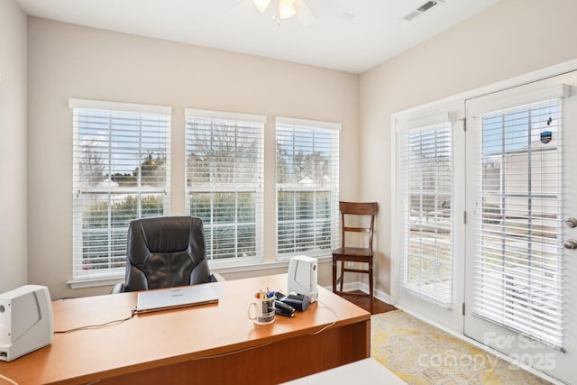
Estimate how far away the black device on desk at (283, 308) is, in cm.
159.6
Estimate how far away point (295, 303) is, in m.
1.678
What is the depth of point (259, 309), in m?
1.506
